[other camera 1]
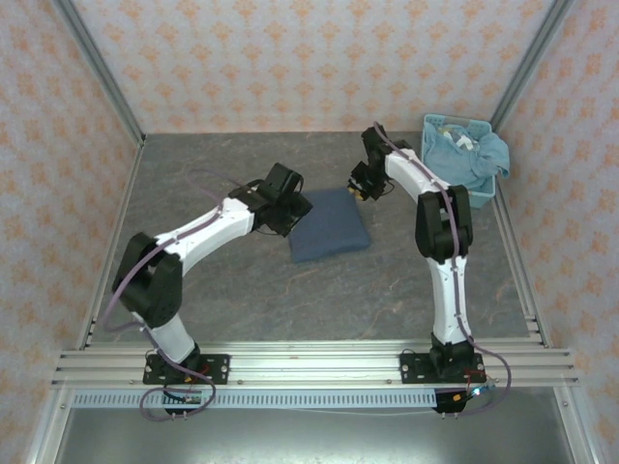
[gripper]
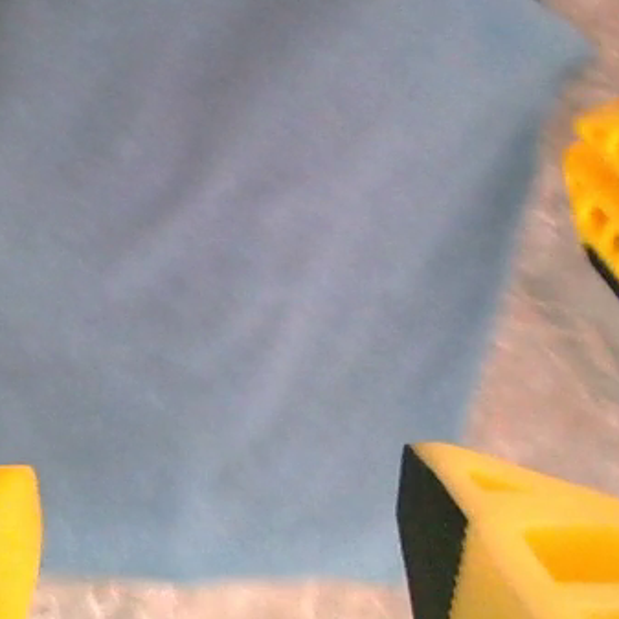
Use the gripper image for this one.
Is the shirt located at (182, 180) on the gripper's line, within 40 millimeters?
Yes.

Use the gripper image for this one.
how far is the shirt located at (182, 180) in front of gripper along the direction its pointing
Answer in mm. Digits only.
127

